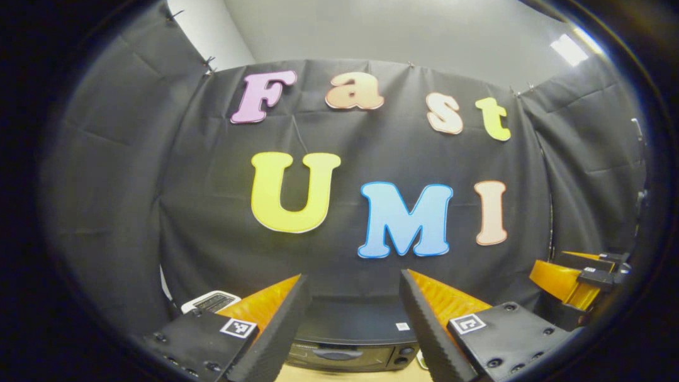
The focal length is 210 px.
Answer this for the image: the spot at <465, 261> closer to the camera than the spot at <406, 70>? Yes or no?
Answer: Yes.
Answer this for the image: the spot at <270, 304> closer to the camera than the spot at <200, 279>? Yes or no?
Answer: Yes.
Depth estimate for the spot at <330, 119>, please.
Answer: Approximately 0.794 m.
